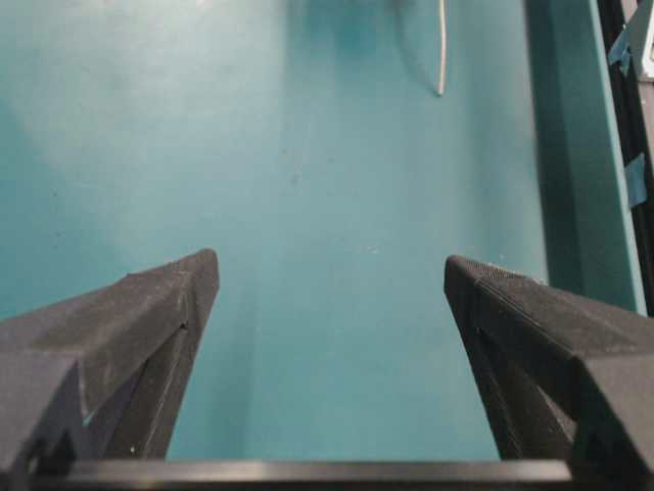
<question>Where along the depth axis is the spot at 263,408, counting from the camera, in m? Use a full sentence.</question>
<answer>The spot at 263,408 appears at a camera distance of 0.227 metres.</answer>
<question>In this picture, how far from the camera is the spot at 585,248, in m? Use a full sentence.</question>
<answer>Along the camera's viewing axis, the spot at 585,248 is 0.258 metres out.</answer>
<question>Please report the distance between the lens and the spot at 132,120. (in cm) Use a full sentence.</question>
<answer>From the viewpoint of this photo, the spot at 132,120 is 27.6 centimetres away.</answer>
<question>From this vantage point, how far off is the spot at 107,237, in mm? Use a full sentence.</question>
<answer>The camera sees the spot at 107,237 at a depth of 253 millimetres.</answer>
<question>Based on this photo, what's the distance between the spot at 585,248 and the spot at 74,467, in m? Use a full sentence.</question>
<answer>The direct distance between the spot at 585,248 and the spot at 74,467 works out to 0.222 metres.</answer>
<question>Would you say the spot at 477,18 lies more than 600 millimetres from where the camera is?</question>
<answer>Nope</answer>
